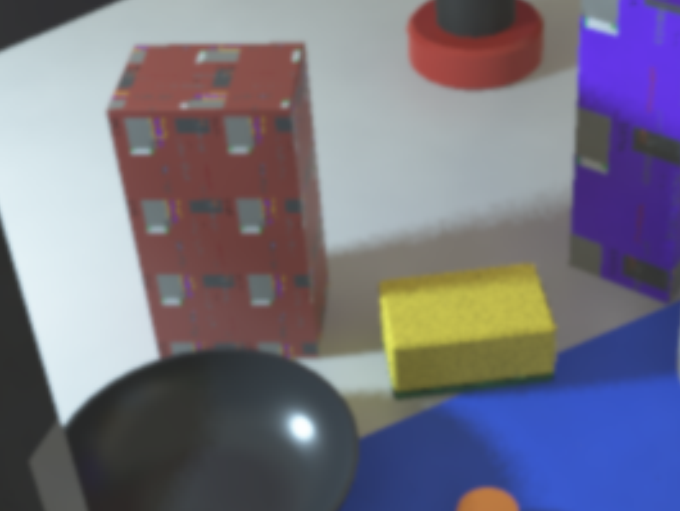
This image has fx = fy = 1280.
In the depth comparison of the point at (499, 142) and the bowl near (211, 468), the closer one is the bowl near (211, 468).
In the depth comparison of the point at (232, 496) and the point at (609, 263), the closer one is the point at (232, 496).
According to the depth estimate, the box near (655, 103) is 675 millimeters from the camera.
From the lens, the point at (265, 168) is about 655 millimeters away.
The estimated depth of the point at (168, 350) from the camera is 742 millimeters.
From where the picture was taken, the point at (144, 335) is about 764 millimeters away.
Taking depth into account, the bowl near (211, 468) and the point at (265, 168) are 158 millimeters apart.
